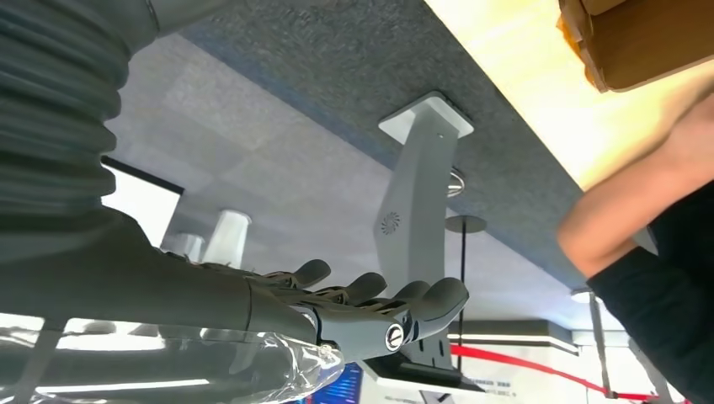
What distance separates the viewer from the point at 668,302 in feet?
1.83

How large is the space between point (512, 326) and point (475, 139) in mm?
4178

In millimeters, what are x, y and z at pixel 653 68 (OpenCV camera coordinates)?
(152, -68, 190)

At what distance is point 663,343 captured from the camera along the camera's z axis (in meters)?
0.57

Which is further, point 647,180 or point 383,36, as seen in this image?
point 383,36

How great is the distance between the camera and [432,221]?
1.39m

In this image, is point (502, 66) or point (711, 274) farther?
point (711, 274)

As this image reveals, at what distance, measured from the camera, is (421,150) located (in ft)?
4.76

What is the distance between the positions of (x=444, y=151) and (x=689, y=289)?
3.451 feet

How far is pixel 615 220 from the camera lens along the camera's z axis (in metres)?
0.50

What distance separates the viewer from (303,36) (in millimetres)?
1338

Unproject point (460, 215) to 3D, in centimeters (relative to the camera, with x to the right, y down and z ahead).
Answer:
(68.1, 8.9, 245.1)

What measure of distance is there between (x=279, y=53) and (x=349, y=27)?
302 millimetres

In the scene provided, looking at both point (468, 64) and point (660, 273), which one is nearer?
point (660, 273)

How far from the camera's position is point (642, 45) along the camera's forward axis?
200mm

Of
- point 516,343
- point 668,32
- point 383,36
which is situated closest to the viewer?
point 668,32

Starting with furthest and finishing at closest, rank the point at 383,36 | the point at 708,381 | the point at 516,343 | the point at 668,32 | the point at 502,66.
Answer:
the point at 516,343 > the point at 383,36 > the point at 708,381 > the point at 502,66 > the point at 668,32

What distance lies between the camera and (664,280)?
55.9cm

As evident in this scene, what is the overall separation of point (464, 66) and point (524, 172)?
81.7 centimetres

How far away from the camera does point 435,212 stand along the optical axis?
1.41m

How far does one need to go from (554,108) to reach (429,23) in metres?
0.95

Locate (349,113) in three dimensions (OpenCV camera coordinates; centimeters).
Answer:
(-3.0, -40.0, 168.6)

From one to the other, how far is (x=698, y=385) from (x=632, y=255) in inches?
8.06
